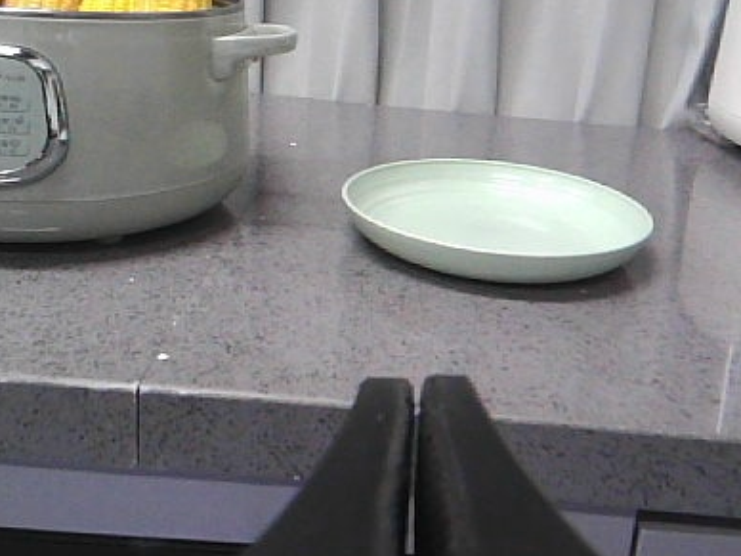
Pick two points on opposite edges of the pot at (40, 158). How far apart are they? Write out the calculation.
True span: about 12.1 cm
Edges: (34, 239), (52, 13)
Apparent span = sqrt((52 - 34)^2 + (239 - 13)^2) = 227 px
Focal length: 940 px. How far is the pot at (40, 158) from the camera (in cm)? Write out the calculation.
Depth = focal length * true span / apparent span = 940 * 12.1 / 227 = 50.1 cm
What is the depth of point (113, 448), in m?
0.411
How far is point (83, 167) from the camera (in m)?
0.500
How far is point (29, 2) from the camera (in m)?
0.619
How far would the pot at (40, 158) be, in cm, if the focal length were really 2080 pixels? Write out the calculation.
Depth = focal length * true span / apparent span = 2080 * 12.1 / 227 = 110.9 cm
